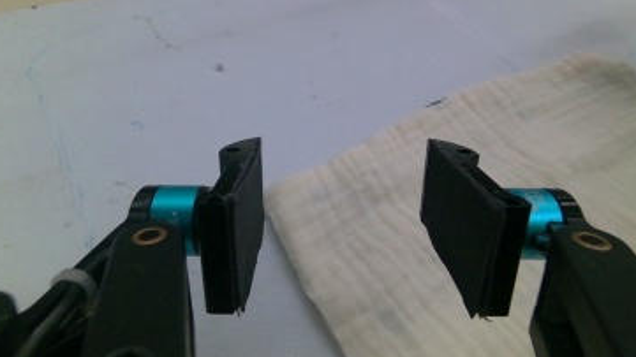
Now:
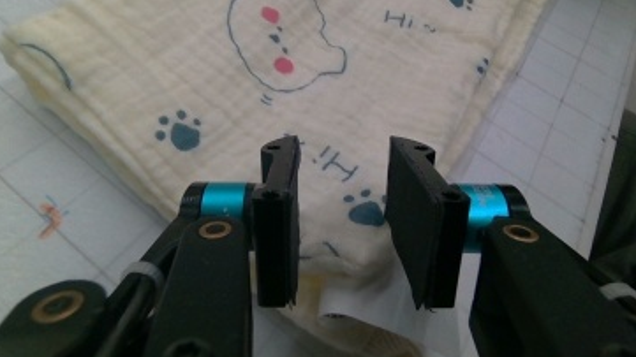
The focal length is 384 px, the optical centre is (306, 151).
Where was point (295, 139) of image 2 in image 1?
on the gripper
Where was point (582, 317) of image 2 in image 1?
on the gripper
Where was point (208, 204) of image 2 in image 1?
on the gripper
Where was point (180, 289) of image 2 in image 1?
on the gripper
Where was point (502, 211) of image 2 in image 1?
on the gripper
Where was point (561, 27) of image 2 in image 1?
out of view
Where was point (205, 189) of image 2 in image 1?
on the gripper
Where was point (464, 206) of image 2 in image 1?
on the gripper
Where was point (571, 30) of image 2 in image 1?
out of view
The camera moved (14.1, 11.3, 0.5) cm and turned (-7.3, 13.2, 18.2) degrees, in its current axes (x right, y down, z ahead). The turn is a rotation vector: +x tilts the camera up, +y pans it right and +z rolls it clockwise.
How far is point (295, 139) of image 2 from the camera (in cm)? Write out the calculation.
Match in image 1: it moves with the camera, so can't triangulate
Depth ≈ 10.0 cm
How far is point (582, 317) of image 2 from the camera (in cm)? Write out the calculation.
Match in image 1: it moves with the camera, so can't triangulate
Depth ≈ 5.0 cm
